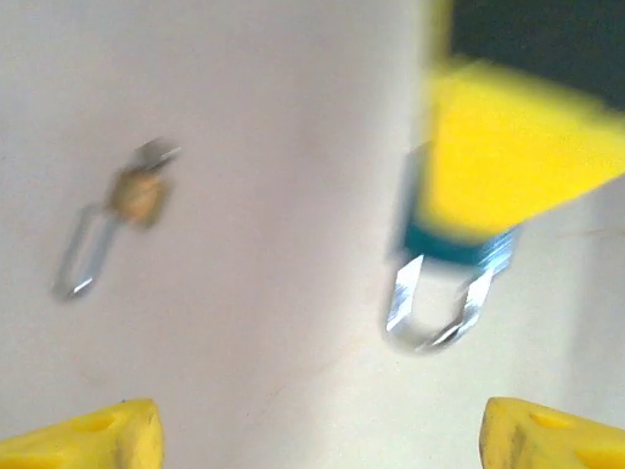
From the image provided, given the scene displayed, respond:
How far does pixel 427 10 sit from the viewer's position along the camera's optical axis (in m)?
0.231

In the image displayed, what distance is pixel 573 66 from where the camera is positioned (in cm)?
6.6

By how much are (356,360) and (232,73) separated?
0.534ft

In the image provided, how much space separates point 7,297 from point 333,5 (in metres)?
0.247

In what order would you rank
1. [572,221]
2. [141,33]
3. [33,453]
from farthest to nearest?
[141,33], [572,221], [33,453]

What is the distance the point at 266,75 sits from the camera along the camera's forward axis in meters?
0.252

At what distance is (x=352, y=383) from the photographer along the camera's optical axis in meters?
0.208

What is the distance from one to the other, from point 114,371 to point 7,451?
0.616ft

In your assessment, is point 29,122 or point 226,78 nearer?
point 226,78

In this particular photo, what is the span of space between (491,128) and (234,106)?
0.202 meters

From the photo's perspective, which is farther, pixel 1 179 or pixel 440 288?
pixel 1 179

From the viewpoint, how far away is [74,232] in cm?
27.1

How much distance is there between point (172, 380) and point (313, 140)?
0.452 feet

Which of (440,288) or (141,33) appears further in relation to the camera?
(141,33)

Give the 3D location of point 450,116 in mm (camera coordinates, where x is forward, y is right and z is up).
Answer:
(73, 21, 18)

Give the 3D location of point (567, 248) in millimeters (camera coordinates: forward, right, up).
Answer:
(192, 103, -6)

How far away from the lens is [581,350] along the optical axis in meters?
0.183

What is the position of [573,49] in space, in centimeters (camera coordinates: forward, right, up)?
(6.5, 3.6, 2.5)

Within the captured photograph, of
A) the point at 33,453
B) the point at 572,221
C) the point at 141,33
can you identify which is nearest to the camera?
the point at 33,453

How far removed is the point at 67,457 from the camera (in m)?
0.069

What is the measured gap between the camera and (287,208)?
9.19 inches

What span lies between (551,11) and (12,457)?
0.329 ft

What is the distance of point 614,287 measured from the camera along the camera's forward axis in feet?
0.603
